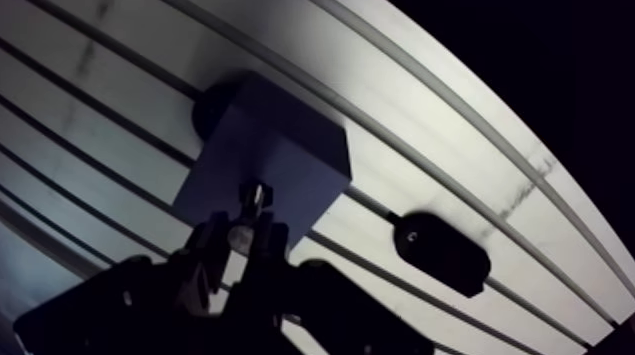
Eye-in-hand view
What's the depth of the black oval holder near (442,252) in this frame? Report lengths in cm. -> roughly 29.3 cm
How far from the black oval holder near (442,252) is pixel (535,262)? Report lengths in cm. -> roughly 11.5 cm
Could you estimate how far pixel (81,19) is from the camera? Report lengths in cm. -> roughly 22.5 cm
Need depth of pixel (224,152) from the camera. Report lengths in cm. -> roughly 19.4 cm
Would pixel (358,278) be more than 10 cm from the camera in this shot? (yes/no) -> yes
Estimate the distance that separates pixel (224,152) and pixel (358,278). Report lengths in cm. -> roughly 18.9 cm
